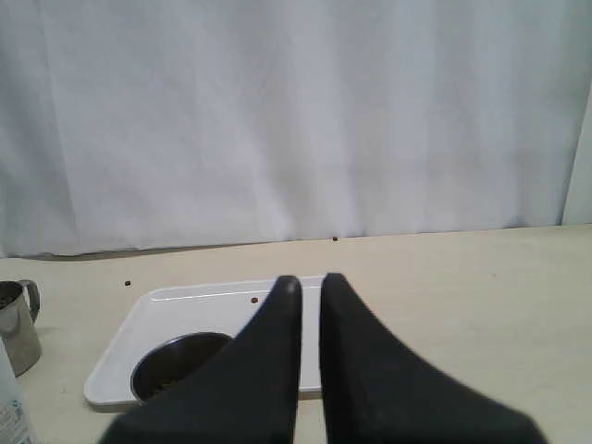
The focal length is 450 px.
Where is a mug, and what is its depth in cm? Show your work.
Location: (17, 314)
Opposite edges: (18, 281), (21, 373)
Span in the image = √((21 − 18)² + (373 − 281)²) = 92 px
Actual span ≈ 9.5 cm
Distance from the camera = focal length × actual span / span in the image = 450 × 9.5 / 92 = 46.5 cm
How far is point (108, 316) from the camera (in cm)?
57.4
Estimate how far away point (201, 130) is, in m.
0.665
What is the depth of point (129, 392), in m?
0.433
